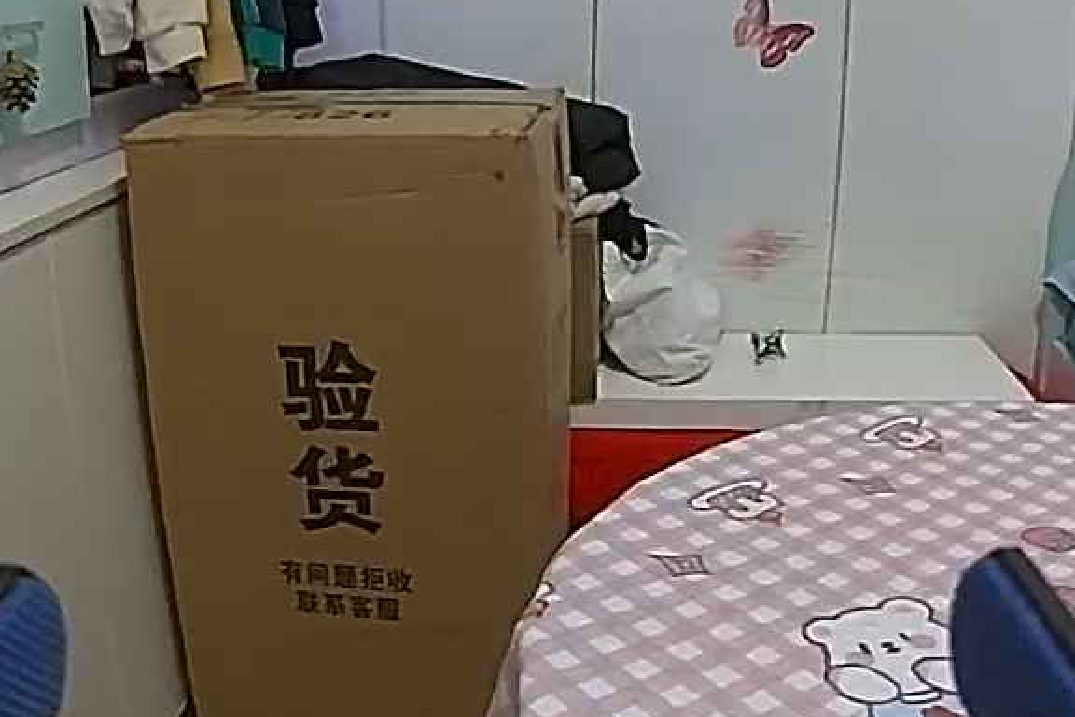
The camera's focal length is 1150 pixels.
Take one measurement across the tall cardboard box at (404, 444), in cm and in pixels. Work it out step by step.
Physical size ~ 46.0 cm
Opposite edges: (155, 458), (565, 436)
Apparent size = sqrt((565 - 155)**2 + (458 - 436)**2) = 411 px
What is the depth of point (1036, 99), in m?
1.706
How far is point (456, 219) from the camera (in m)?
1.129
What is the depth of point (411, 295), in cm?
115.7
